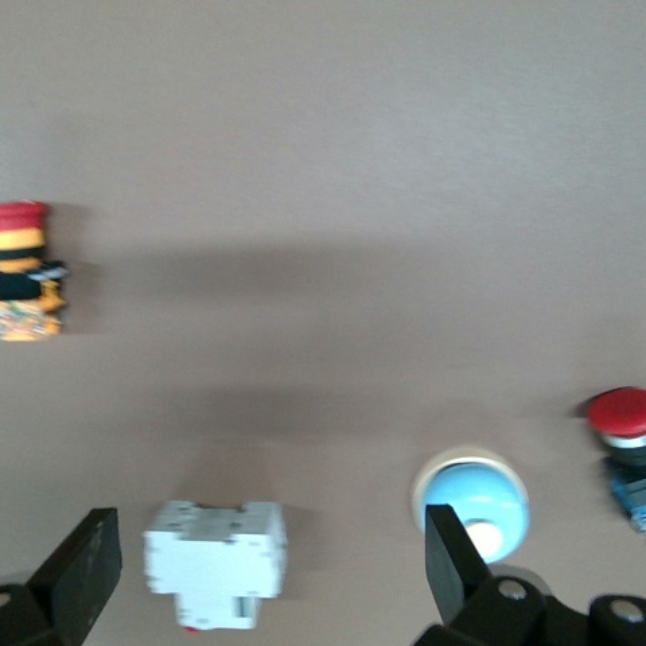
The gripper tips — how far from the white breaker? Use inches. No need to be exact. Answer: 7 inches
The gripper tips — how far from the red-capped button at (x=627, y=411)? Use inches. No need to be exact. Answer: 8 inches
